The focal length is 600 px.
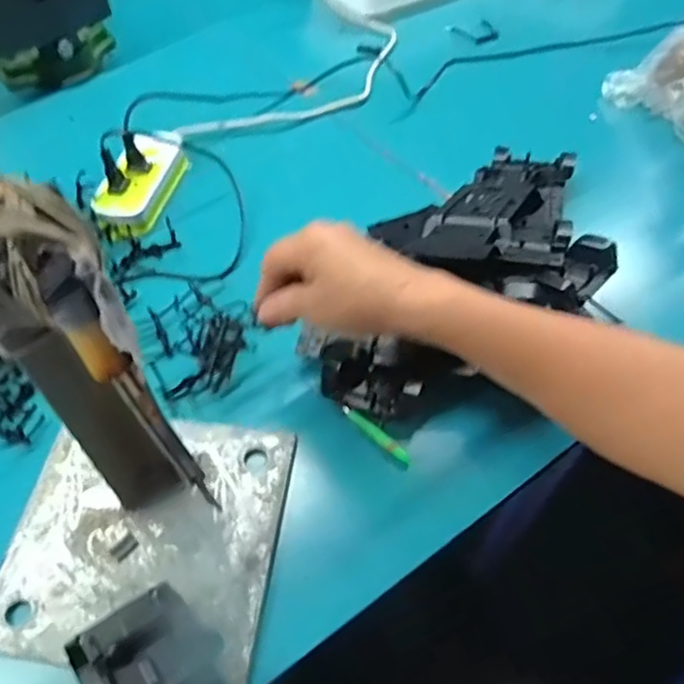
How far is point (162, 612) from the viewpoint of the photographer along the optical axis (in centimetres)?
35.9

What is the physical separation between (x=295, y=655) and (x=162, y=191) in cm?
48.5

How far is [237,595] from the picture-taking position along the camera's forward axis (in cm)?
38.9

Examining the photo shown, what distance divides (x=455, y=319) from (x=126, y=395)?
0.19 metres

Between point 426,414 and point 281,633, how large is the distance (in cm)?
20.1

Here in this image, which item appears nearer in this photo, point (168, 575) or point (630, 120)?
point (168, 575)

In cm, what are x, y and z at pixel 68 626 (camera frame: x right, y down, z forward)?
(-18.8, 19.6, 37.6)

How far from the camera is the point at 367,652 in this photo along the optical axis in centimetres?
62.5

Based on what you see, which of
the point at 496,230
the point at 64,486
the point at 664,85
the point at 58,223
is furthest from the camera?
the point at 664,85

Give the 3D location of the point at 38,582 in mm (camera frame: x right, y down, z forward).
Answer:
(-218, 173, 395)

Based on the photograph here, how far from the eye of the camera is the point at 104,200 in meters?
0.63

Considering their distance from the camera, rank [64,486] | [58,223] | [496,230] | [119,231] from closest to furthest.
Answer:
[58,223]
[64,486]
[496,230]
[119,231]

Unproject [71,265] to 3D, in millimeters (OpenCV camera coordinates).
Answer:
(-122, -33, 269)

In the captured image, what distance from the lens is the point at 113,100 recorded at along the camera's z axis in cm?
78.7

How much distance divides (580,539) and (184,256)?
0.51 meters

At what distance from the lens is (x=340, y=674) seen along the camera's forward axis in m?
0.61

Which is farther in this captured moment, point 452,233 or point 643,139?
point 643,139

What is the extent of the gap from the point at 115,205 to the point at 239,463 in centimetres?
32.9

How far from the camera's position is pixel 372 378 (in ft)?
1.63

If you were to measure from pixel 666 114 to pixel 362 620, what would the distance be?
0.66 m

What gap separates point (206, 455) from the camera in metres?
0.46

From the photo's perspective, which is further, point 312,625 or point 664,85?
point 664,85

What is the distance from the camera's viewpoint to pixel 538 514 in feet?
2.13
